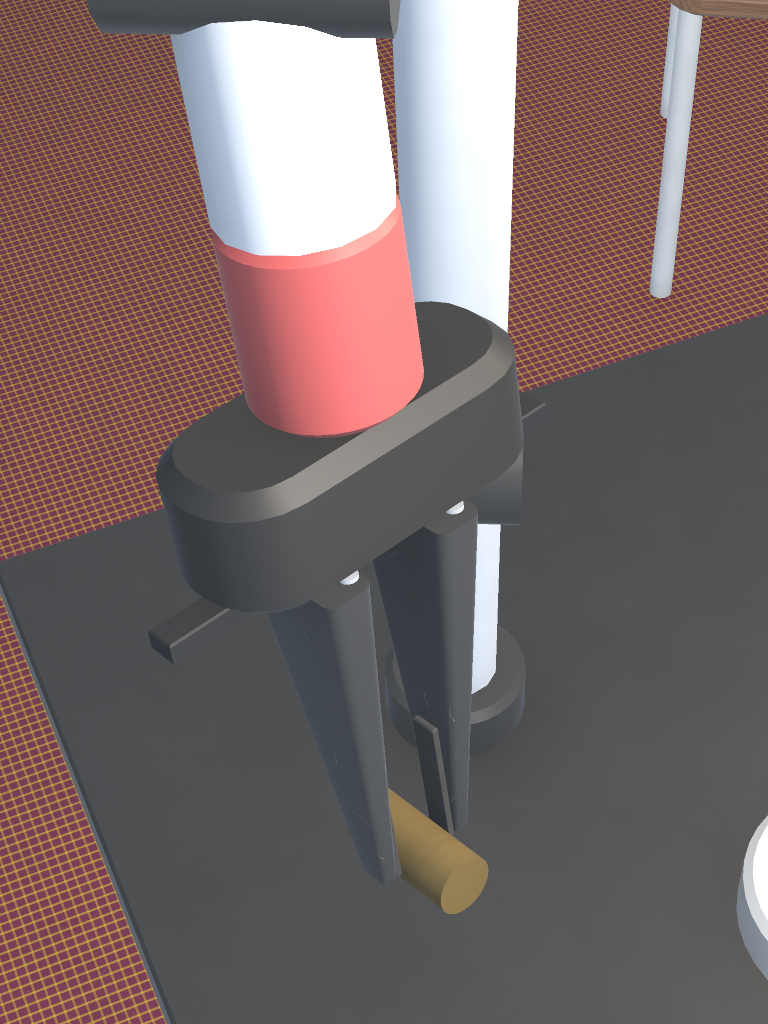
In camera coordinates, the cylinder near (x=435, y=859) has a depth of 21.4 inches.
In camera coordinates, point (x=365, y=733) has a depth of 19.7 inches.
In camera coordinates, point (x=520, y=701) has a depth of 38.9 inches.
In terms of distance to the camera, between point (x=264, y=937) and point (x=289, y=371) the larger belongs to point (x=264, y=937).
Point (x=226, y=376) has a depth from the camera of 98.1 inches.
